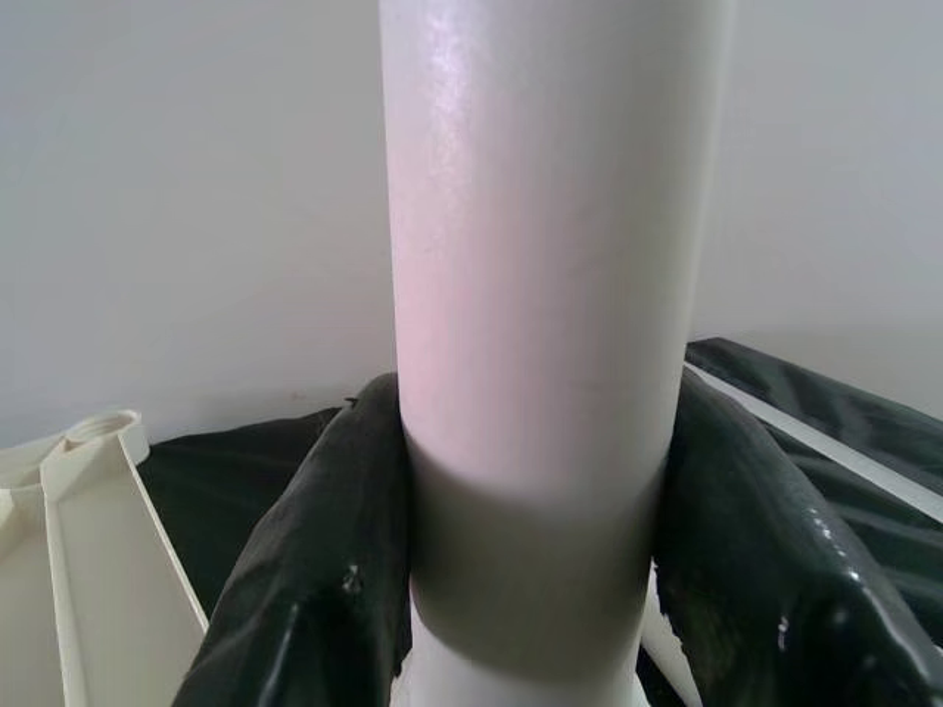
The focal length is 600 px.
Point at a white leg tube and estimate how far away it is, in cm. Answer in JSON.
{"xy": [551, 121], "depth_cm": 5.7}
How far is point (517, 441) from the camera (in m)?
0.065
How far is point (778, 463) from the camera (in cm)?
6.5
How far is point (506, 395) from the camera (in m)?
0.064
